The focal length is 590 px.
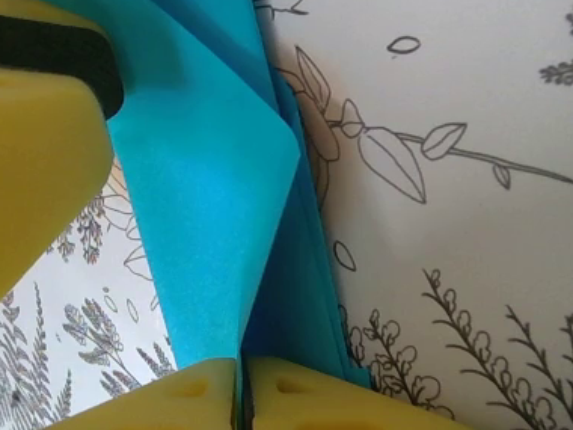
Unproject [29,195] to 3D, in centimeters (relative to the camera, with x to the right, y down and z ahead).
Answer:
(-3.2, -0.2, 7.1)

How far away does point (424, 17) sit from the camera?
0.223ft

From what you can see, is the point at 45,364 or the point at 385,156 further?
the point at 45,364

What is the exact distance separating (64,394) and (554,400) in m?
0.144

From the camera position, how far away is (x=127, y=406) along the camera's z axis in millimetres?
74

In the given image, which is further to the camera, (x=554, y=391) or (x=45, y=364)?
(x=45, y=364)

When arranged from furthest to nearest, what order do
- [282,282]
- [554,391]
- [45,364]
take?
[45,364] → [282,282] → [554,391]

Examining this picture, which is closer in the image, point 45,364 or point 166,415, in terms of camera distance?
point 166,415

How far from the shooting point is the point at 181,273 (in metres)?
0.110

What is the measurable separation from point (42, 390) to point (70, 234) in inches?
2.53

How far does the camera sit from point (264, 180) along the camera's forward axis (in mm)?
89

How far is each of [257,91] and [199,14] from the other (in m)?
0.017

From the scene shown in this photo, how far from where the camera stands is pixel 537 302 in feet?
0.217

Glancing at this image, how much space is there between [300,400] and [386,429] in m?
0.011

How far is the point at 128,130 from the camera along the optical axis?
0.111m

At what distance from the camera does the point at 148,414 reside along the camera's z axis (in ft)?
0.238

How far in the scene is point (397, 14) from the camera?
0.070 meters

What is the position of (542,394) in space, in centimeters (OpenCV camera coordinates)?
(2.7, 1.9, 6.8)

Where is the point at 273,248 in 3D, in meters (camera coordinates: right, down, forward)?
(-0.002, 0.005, 0.090)

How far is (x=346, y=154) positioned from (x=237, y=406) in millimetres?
36

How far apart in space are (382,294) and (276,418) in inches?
0.83

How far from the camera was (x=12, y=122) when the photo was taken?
67 mm

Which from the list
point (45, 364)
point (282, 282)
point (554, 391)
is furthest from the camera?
point (45, 364)
